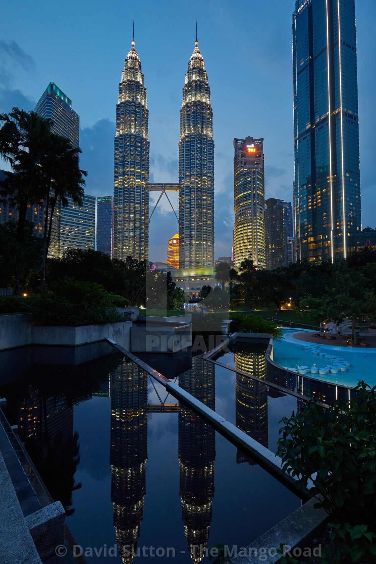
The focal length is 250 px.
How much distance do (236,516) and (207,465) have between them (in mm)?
990

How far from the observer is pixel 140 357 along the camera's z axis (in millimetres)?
13102

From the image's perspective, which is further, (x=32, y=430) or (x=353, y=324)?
(x=353, y=324)

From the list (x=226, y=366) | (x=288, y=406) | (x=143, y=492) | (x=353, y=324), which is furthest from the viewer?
(x=353, y=324)

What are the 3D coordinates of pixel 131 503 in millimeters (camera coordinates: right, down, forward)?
(-770, 3033, 3438)

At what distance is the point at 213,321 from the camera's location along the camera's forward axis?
19.2 metres

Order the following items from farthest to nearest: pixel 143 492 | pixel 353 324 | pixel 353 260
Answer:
pixel 353 260 > pixel 353 324 > pixel 143 492

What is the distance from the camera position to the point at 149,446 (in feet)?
15.8

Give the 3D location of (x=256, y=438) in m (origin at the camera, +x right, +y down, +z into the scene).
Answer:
(1.38, 3.14, 5.02)

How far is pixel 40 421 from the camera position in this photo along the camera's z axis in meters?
5.49

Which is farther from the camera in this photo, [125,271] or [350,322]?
[125,271]

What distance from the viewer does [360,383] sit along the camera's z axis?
2719 millimetres

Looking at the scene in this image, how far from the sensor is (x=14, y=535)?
1.98 metres

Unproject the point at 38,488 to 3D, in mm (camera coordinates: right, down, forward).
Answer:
(-1965, 2713, 3289)

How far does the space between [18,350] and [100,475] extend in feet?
32.7

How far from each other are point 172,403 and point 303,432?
4.83 metres

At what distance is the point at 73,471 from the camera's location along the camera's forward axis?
3994 millimetres

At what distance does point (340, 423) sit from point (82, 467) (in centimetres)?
399

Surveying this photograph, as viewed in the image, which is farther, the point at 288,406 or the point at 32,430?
the point at 288,406

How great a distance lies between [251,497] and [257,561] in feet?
4.92

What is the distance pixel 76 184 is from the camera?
1809 cm

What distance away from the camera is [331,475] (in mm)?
2135

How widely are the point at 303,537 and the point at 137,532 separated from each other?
1926 mm
